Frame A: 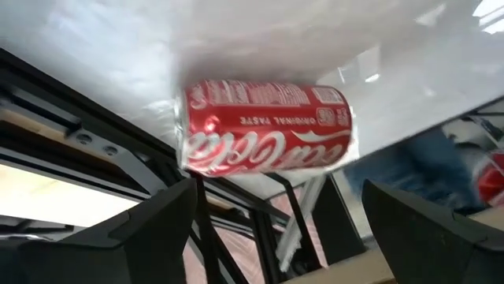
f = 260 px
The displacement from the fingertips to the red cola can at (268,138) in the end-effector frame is 0 cm to the left, 0 cm up and 6 cm forward.
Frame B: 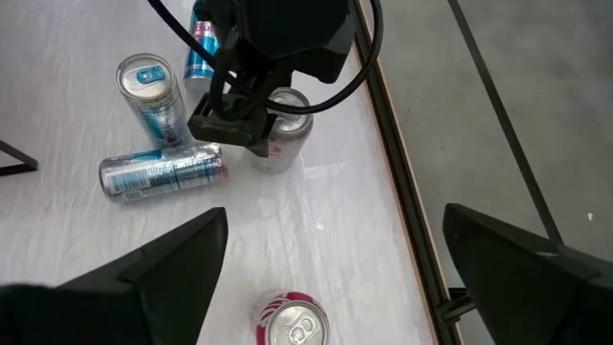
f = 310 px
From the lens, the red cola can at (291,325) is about 26 cm away.
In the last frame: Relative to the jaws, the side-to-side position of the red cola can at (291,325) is 2 cm to the left.
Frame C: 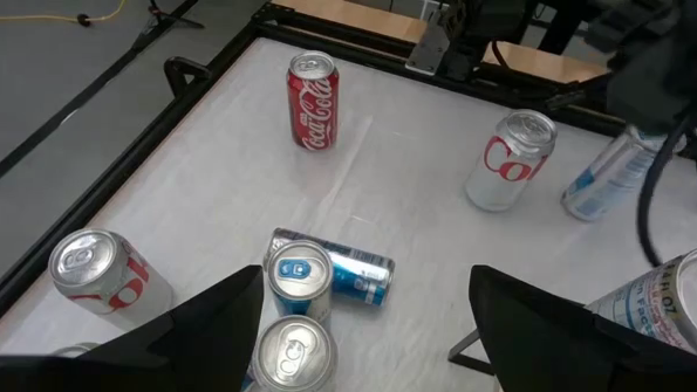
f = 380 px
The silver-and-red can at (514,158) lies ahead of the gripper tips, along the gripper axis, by 30 cm.
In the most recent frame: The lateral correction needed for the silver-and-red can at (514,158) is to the right.
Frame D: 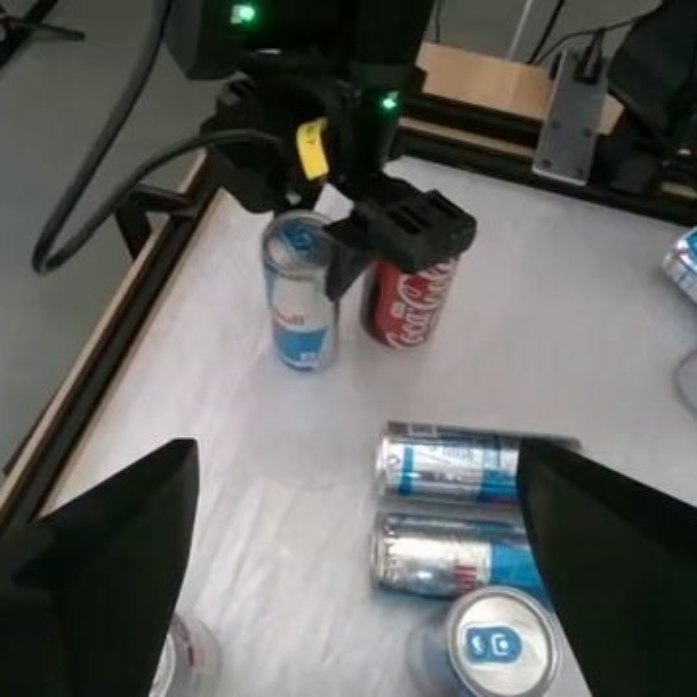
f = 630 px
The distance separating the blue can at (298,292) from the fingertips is 30 cm.
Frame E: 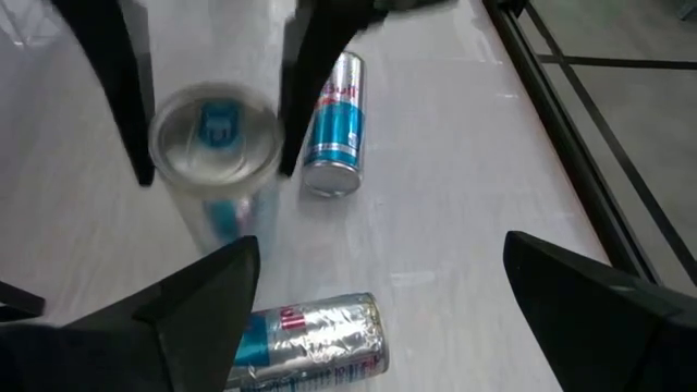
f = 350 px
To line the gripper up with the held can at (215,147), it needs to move 6 cm to the left.
